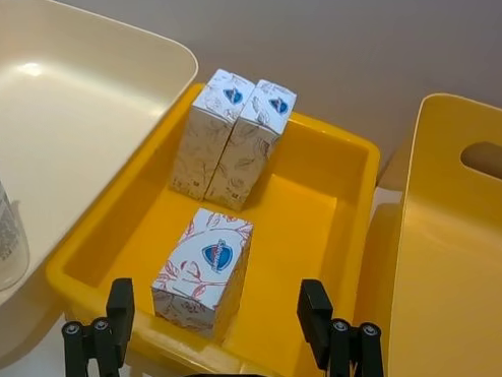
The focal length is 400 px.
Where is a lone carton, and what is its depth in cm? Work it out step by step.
Position in the image: (200, 273)
Edge pixels: (181, 326), (233, 217)
Size in the image = √((233 − 181)² + (326 − 217)²) = 121 px
Real size ≈ 6.8 cm
Depth = focal length × real size ÷ size in the image = 400 × 6.8 ÷ 121 = 22.5 cm
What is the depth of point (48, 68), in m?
0.47
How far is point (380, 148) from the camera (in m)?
0.39
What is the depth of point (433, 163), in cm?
37.1
